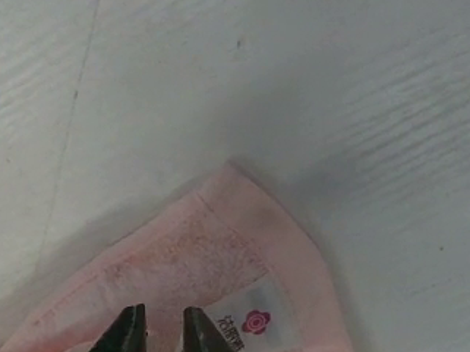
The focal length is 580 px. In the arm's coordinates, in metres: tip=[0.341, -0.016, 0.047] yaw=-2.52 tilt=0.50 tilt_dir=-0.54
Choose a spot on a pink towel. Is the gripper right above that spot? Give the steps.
Pink towel: pixel (223, 250)
Going straight down, the gripper lands at: (190, 258)
Error right in the image ≈ 0.010 m
Error up in the image ≈ 0.004 m
Image right, in the arm's axes = (cos(yaw), sin(yaw)) = (cos(-2.52), sin(-2.52)) = (-0.813, -0.582)
Image up, in the arm's axes = (-sin(yaw), cos(yaw)) = (0.582, -0.813)
Move = error right · image right + error up · image up = 0.010 · (-0.813, -0.582) + 0.004 · (0.582, -0.813) = (-0.006, -0.009) m
New position = tip + move = (0.341, -0.016) + (-0.006, -0.009) = (0.335, -0.025) m
Distance to move = √((-0.006)² + (-0.009)²) = 0.011 m
Lined up (within 0.02 m)? 0.011 < 0.02, so yes
